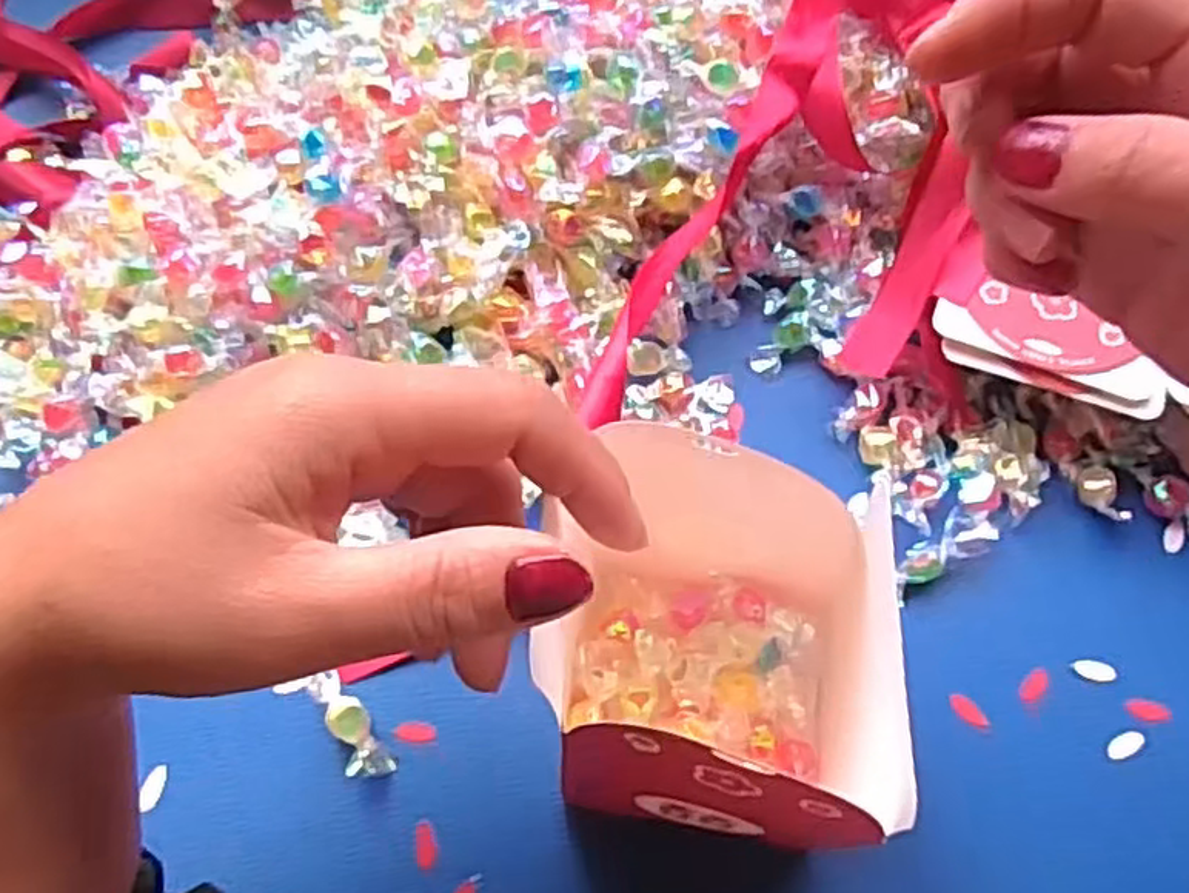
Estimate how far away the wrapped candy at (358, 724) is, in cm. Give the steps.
Edge pixels: (323, 673), (375, 777)
Real size ≈ 3.9 cm
Apparent size = √((375 - 323)² + (777 - 673)²) = 116 px
Focal length ≈ 970 px
Distance = focal length · real size / apparent size = 970 · 3.9 / 116 = 32.6 cm
